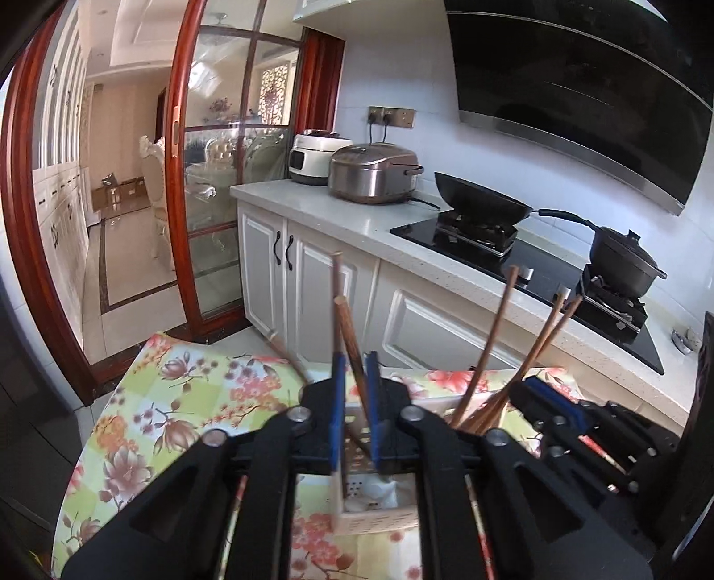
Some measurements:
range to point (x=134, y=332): 128.4 cm
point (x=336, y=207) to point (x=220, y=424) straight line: 72.7 cm
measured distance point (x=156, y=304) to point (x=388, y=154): 172.8 cm
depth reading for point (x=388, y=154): 85.8 cm
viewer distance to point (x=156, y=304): 153.9 cm
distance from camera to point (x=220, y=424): 29.1 cm
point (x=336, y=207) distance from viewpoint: 85.7 cm
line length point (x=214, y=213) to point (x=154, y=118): 490.5 cm
